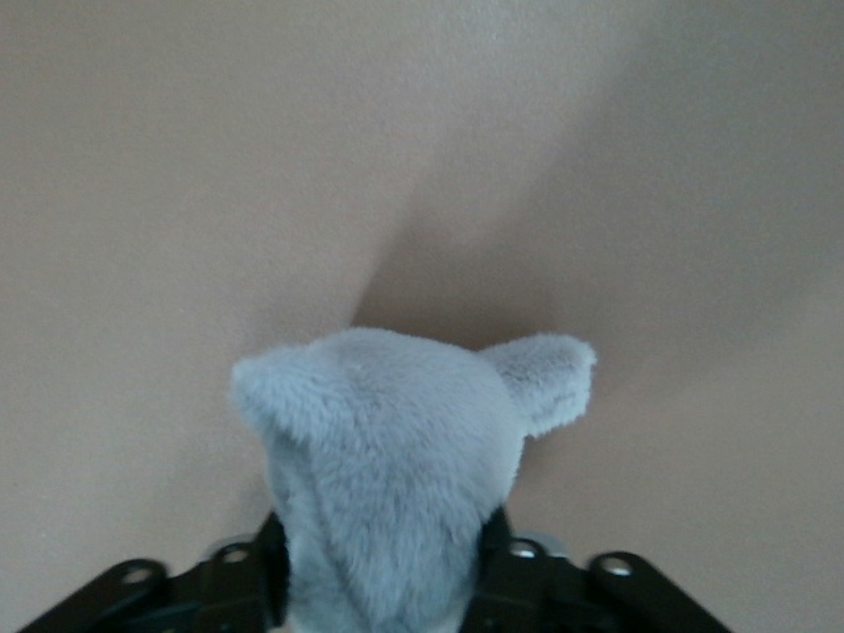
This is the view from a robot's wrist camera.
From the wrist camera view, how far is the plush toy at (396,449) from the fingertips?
5.4 centimetres away.
